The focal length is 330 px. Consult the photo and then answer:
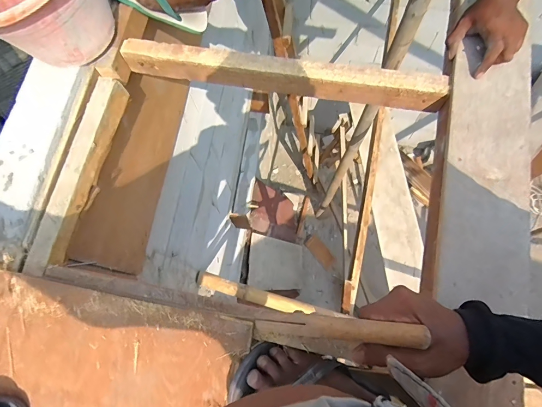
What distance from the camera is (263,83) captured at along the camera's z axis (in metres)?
0.640

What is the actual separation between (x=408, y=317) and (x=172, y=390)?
0.317 m

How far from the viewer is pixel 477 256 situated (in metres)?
0.462

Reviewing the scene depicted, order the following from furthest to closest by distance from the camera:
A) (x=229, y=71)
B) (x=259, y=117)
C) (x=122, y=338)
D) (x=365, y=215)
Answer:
(x=259, y=117), (x=365, y=215), (x=229, y=71), (x=122, y=338)

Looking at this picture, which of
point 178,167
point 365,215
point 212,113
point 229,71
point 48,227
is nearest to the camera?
point 48,227

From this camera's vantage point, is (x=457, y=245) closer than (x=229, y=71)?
Yes

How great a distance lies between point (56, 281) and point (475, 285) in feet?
1.979

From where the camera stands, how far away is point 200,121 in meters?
1.317

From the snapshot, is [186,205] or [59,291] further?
[186,205]

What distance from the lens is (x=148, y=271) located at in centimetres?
100.2

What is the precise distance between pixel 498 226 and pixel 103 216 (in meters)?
0.735

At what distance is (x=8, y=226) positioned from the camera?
52.5cm

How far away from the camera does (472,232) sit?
472 millimetres

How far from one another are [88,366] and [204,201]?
1081 millimetres

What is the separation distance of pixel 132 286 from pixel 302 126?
2567mm

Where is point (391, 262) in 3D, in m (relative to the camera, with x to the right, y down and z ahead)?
(0.911, 0.446, 2.479)

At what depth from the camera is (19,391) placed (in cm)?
45.0

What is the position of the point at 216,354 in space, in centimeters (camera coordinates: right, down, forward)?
(-7.3, 20.4, 44.4)

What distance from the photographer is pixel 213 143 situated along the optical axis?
1.550m

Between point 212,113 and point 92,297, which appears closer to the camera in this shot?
point 92,297

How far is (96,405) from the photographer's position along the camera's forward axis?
43.4cm

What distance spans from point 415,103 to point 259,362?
51.2 cm

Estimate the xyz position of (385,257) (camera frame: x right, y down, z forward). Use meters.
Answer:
(0.872, 0.410, 2.508)
